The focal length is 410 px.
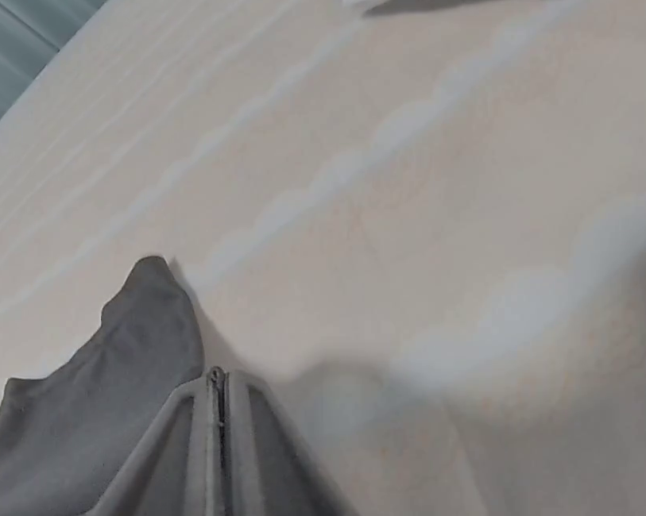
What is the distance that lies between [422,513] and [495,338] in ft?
0.150

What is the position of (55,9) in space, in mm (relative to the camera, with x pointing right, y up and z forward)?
(-829, 779, 955)

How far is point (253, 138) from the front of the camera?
0.636 ft

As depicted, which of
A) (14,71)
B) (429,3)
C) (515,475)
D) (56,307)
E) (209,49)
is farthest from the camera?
(14,71)

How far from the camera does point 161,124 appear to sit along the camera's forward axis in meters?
0.260

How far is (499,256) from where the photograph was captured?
11.5 centimetres

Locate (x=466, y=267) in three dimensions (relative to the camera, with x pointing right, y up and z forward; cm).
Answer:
(4.1, -0.4, 11.9)

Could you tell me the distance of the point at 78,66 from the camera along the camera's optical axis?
22.65 inches

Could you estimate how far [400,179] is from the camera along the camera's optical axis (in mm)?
141

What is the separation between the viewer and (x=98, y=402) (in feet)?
0.497

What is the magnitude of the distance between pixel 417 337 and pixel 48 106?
0.707 meters

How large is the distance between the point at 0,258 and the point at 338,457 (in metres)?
0.398

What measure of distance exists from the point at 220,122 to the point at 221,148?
0.022 m

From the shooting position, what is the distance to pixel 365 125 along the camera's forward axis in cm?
15.9

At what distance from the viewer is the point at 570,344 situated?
98 mm

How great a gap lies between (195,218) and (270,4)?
0.565ft

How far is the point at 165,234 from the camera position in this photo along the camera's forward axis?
0.198m

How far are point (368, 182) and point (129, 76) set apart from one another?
333 millimetres

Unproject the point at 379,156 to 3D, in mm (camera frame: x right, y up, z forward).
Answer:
(21, 36, 150)

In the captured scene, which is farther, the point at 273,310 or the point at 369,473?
the point at 273,310

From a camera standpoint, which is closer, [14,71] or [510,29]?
[510,29]

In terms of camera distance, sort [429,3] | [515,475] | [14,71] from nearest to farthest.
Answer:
[515,475] < [429,3] < [14,71]

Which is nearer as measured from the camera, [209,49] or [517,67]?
[517,67]
